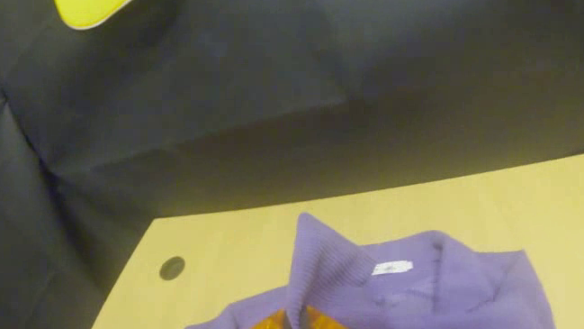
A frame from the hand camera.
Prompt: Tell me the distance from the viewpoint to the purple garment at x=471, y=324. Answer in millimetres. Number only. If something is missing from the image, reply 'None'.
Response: 208

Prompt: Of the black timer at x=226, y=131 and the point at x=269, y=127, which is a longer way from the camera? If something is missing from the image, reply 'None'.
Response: None

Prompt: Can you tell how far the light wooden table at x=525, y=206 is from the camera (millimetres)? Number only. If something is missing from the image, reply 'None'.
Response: 315

